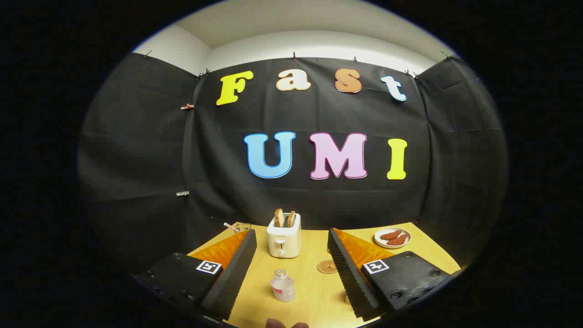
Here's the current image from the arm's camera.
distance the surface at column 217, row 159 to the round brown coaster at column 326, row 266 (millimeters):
890
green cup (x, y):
no green cup in view
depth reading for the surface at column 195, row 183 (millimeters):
876
